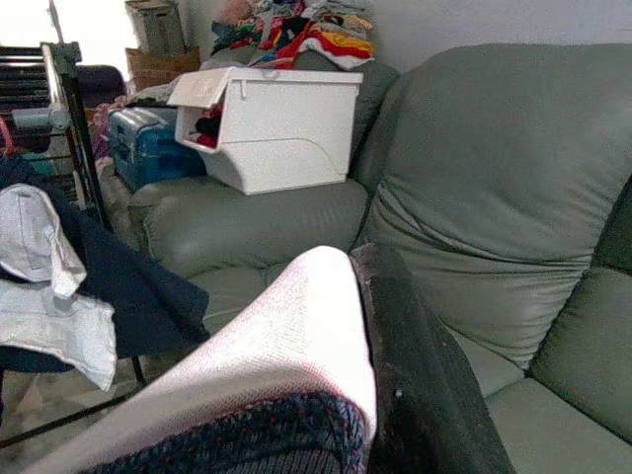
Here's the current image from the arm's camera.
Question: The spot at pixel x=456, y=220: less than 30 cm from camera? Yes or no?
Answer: No

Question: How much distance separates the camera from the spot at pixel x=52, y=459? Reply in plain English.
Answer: Roughly 8.1 cm from the viewpoint.

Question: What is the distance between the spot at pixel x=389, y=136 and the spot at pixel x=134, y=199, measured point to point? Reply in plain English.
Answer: Looks like 67.6 cm.

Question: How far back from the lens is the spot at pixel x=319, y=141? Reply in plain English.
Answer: About 102.6 cm.

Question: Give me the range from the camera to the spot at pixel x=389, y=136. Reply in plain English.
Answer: Somewhere near 104.3 cm.

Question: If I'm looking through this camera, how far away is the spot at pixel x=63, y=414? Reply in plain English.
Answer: About 103.0 cm from the camera.

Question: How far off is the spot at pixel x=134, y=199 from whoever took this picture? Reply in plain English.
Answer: About 101.2 cm.

